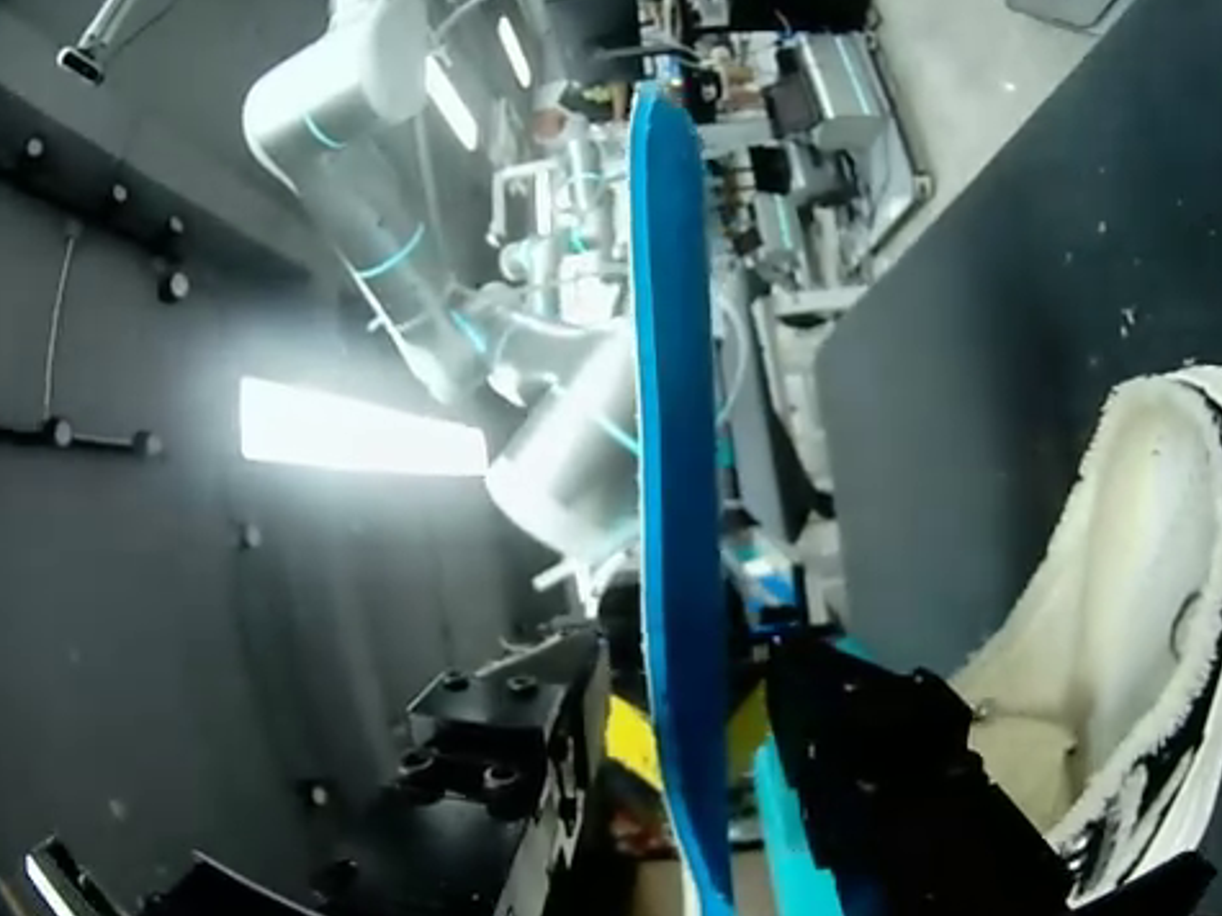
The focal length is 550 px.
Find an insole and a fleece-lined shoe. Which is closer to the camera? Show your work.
Insole: pixel (667, 456), depth ≈ 7.3 cm
Fleece-lined shoe: pixel (1135, 585), depth ≈ 13.9 cm
Compare the depths: 7.3 < 13.9
Closer: insole
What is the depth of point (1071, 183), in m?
0.171
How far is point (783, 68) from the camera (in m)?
1.672
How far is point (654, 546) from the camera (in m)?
0.074
